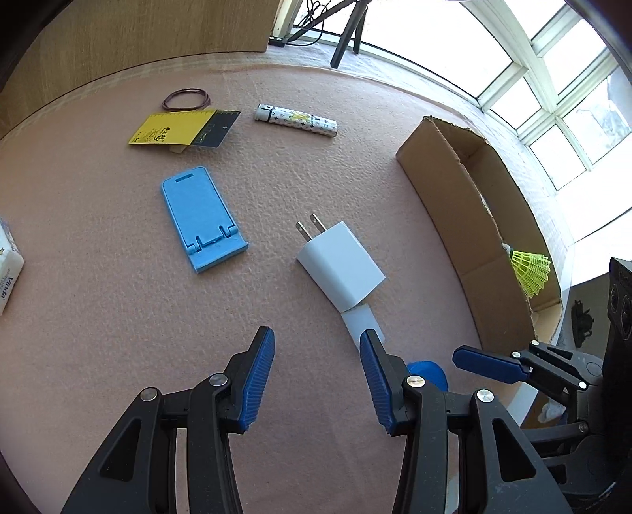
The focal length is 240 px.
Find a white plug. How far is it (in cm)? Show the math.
Pixel: (334, 257)
Opposite edges: (311, 276), (357, 240)
Span in the image = sqrt((357 - 311)**2 + (276 - 240)**2) = 58 px
True span ~ 3.7 cm
Distance = focal length * true span / span in the image = 240 * 3.7 / 58 = 15.3 cm
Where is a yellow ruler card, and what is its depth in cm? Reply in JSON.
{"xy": [163, 127], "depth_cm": 14.8}
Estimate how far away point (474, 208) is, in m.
0.172
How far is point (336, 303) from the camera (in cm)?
14.8
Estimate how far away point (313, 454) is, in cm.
11.6
